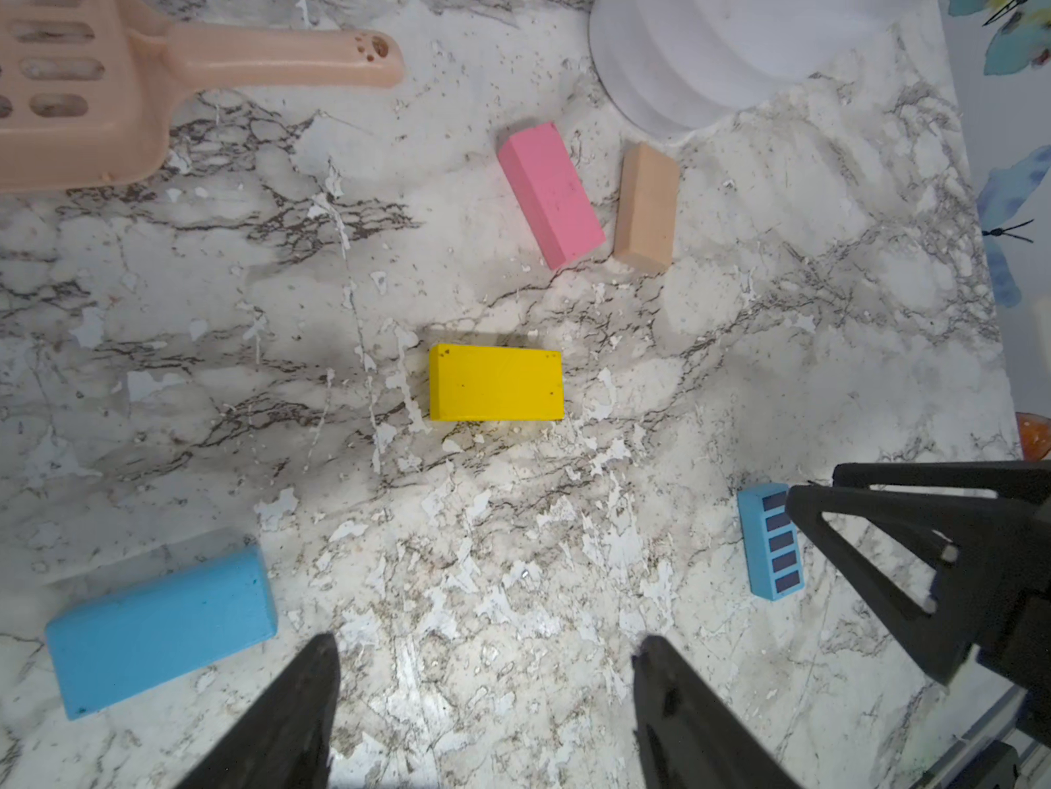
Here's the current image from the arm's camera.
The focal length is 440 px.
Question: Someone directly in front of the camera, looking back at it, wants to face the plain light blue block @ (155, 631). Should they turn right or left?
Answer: Right.

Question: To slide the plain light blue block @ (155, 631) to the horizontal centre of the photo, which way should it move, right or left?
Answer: Right.

